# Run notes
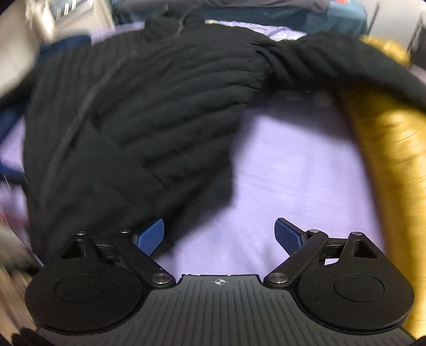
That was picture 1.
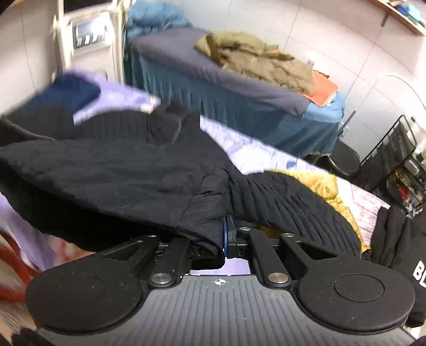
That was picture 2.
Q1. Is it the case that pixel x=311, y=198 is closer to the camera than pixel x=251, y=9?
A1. Yes

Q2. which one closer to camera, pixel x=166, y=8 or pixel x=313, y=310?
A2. Pixel x=313, y=310 sits closer.

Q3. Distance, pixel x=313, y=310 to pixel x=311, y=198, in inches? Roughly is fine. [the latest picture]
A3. The distance is about 17 inches.

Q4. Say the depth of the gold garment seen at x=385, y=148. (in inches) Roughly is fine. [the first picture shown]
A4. Close to 6 inches.

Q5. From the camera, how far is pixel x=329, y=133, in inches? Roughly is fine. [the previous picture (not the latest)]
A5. Somewhere near 9 inches.

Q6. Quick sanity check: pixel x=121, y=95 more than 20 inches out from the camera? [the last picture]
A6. Yes

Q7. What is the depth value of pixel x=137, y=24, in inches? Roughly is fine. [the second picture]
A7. Its depth is about 44 inches.

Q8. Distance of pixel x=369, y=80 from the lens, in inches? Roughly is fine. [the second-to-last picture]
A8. It's roughly 6 inches from the lens.

